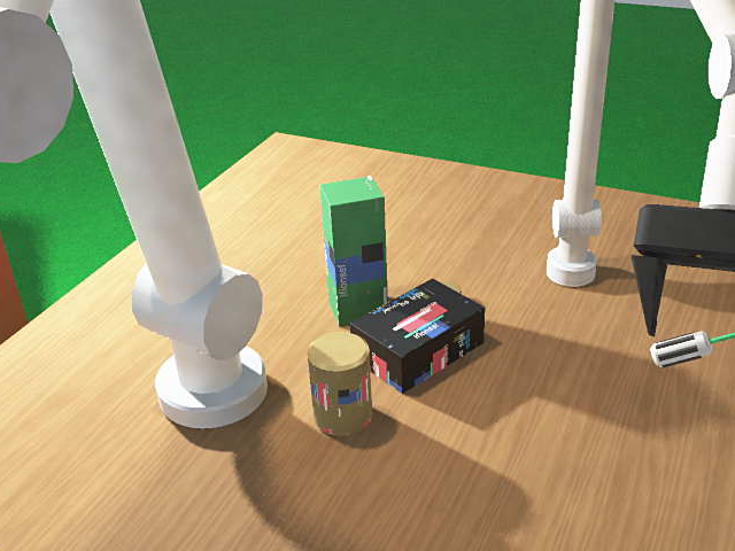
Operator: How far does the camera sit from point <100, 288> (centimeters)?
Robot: 138.4 cm
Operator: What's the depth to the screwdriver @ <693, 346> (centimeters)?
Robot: 75.0 cm
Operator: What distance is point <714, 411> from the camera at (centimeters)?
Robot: 110.0 cm
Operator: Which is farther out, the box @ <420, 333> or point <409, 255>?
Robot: Point <409, 255>
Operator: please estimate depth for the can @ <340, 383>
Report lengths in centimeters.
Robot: 103.7 cm
